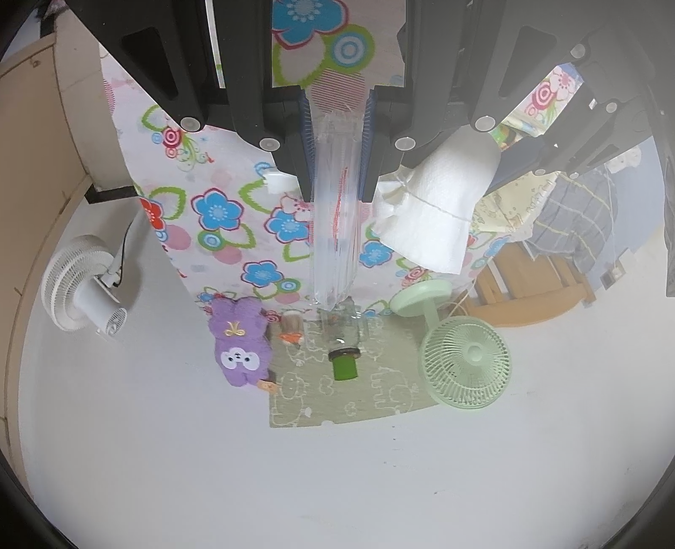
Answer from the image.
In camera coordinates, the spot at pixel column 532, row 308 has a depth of 30.4in.
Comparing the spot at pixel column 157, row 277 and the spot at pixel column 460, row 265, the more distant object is the spot at pixel column 157, row 277.
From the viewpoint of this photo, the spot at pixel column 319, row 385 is 23.6in away.
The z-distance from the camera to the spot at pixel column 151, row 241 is 30.6in.
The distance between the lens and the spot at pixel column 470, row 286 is 32.8in.
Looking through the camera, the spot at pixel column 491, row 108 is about 2.3in away.
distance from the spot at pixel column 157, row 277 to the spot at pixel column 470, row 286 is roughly 41.9in
